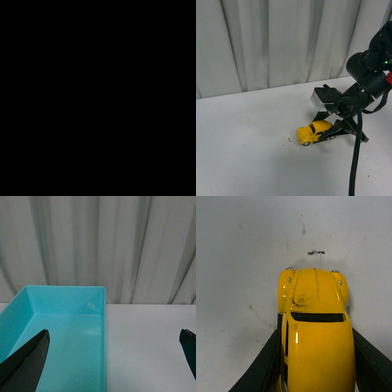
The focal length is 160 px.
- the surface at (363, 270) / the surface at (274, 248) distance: 7.7 cm.
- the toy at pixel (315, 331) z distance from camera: 8.0 cm.
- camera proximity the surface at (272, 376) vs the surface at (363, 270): The surface at (272, 376).
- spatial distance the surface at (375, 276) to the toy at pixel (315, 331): 8.9 cm.
